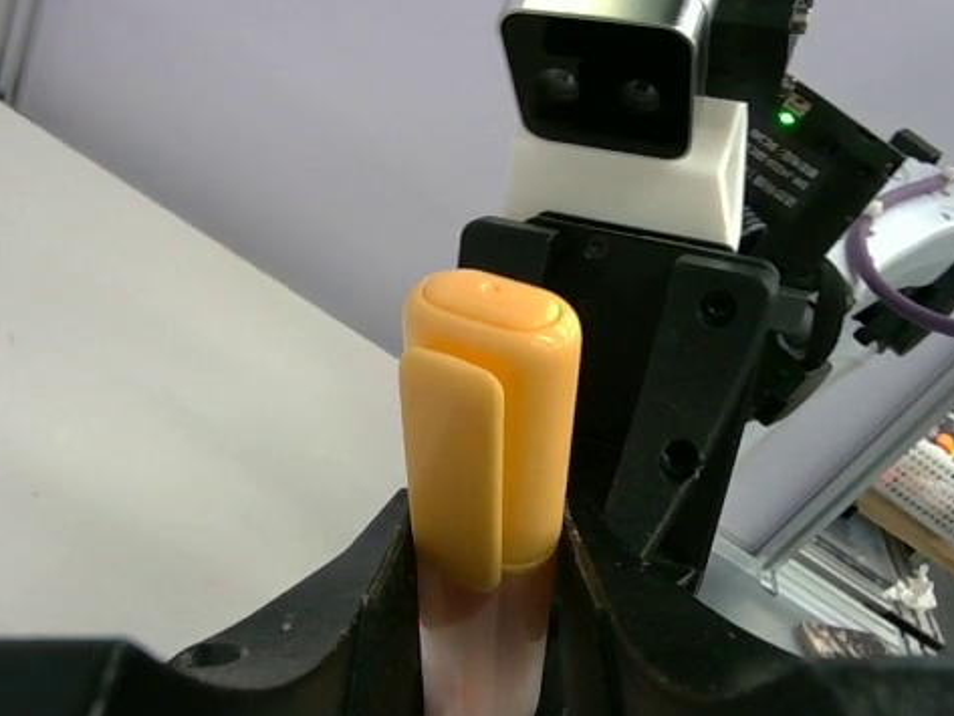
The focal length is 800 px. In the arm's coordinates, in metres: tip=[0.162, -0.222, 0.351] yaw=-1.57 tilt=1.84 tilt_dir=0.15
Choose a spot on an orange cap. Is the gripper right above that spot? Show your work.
Orange cap: at (487, 402)
Where the gripper would land: below the image
Error right in the image ≈ -0.019 m
Error up in the image ≈ -0.031 m (as if seen from straight overhead; perspective puts the point's pixel above the landing spot)
Image right, in the arm's axes = (cos(yaw), sin(yaw)) = (cos(-1.57), sin(-1.57)) = (0.001, -1.000)
Image up, in the arm's axes = (-sin(yaw), cos(yaw)) = (1.000, 0.001)
Move = error right × image right + error up × image up = -0.019 × (0.001, -1.000) + (-0.031) × (1.000, 0.001) = (-0.031, 0.019) m
Target = tip + move = (0.162, -0.222) + (-0.031, 0.019) = (0.131, -0.203) m
Distance to move = √((-0.031)² + 0.019²) = 0.036 m
Lined up (within 0.02 m)? 0.036 ≥ 0.02, so no
